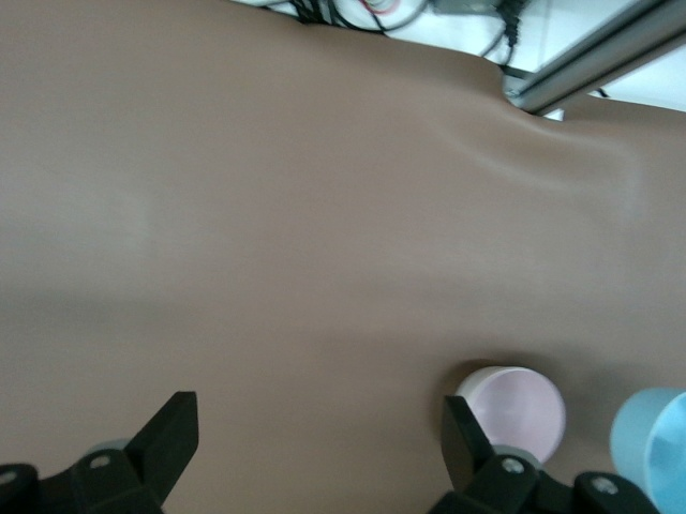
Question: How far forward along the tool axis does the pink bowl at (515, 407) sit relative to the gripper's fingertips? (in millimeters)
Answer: Roughly 317 millimeters ahead of the tips.

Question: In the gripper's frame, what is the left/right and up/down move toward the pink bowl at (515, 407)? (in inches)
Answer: Aligning the claw with the pink bowl at (515, 407) in the gripper's own frame takes 8.3 inches right and 5.5 inches down.

